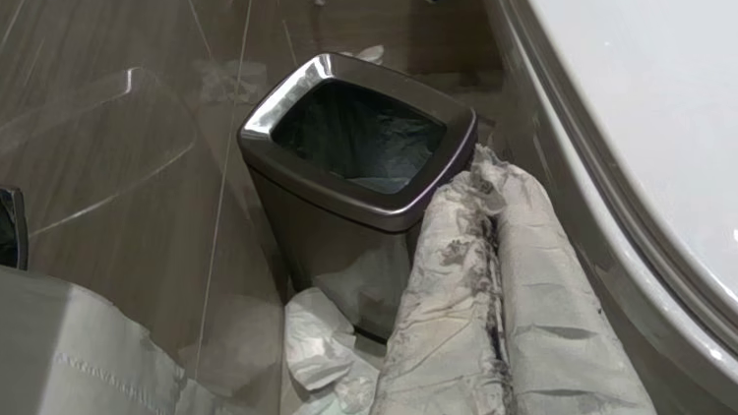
Looking through the camera, the spot at 192,7 is about 61.8 cm away.
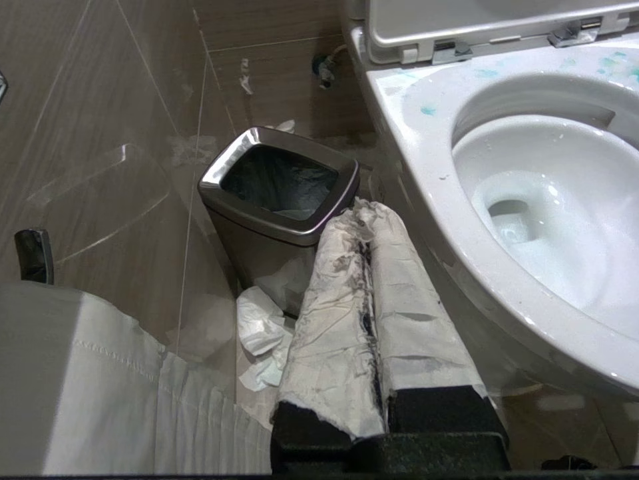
Looking through the camera, the spot at 623,117 is about 56.0 cm away.
